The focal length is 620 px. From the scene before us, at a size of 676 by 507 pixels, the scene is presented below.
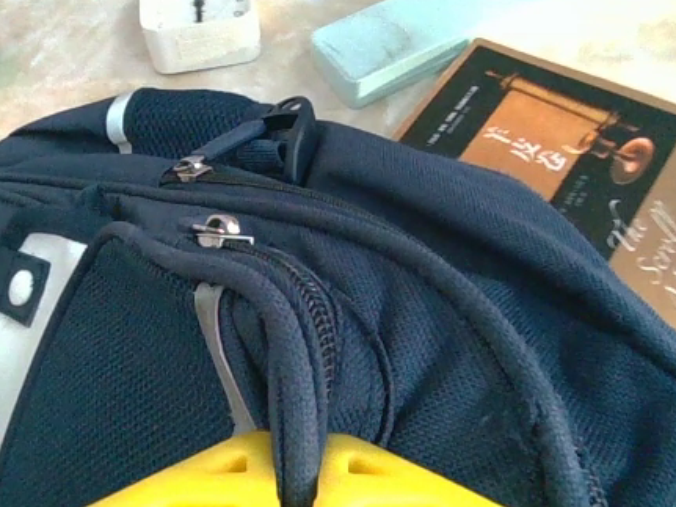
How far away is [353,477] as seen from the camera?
78 millimetres

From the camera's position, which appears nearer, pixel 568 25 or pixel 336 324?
pixel 336 324

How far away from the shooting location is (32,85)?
0.465 metres

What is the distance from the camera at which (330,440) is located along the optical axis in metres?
0.088

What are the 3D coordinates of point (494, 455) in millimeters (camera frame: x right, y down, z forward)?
(27, 35, 109)

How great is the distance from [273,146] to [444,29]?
26.5 centimetres

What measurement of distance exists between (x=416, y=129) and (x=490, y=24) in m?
0.124

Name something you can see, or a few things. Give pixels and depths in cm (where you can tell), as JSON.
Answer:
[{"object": "dark carry strap", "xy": [287, 336], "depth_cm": 9.7}, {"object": "mint-green pencil case", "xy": [427, 21], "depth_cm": 44.0}, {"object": "book", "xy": [599, 176], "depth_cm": 36.7}, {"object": "backpack", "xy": [113, 336]}]

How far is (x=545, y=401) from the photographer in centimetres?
10.9

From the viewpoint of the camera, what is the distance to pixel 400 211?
189 mm

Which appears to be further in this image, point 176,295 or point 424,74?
point 424,74

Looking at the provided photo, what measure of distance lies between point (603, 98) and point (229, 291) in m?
0.349

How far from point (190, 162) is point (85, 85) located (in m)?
0.307

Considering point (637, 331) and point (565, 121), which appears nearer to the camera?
point (637, 331)

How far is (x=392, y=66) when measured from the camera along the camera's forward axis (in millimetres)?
421

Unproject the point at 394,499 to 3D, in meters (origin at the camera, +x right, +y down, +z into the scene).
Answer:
(0.006, 0.029, 0.072)

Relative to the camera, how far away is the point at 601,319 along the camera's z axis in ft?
0.503

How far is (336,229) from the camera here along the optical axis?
0.148m
